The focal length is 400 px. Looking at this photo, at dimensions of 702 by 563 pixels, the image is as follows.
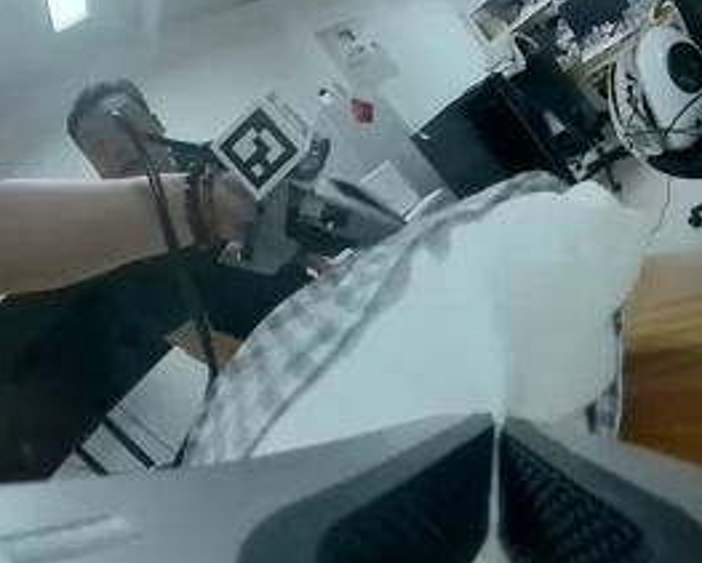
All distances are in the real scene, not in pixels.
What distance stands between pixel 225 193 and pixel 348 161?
1.97 m

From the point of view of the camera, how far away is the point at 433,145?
5.774 ft

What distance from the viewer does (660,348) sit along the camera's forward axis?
268 millimetres

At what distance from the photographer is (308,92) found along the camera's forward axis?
2687mm

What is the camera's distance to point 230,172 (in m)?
0.37

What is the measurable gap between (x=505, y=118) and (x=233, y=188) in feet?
5.33

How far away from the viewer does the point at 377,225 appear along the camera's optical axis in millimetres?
380

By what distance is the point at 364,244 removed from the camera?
0.39 metres

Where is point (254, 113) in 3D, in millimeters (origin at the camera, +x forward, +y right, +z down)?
(350, -88, -139)

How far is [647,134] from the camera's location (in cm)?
98.9

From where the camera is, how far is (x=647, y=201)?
1.61m

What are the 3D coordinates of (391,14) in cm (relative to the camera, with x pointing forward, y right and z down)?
(304.0, 19.7, -220.5)

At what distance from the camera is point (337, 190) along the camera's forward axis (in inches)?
15.92

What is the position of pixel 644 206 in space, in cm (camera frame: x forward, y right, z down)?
(159.1, 138.3, -33.5)

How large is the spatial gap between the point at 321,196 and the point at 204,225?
4.38 inches
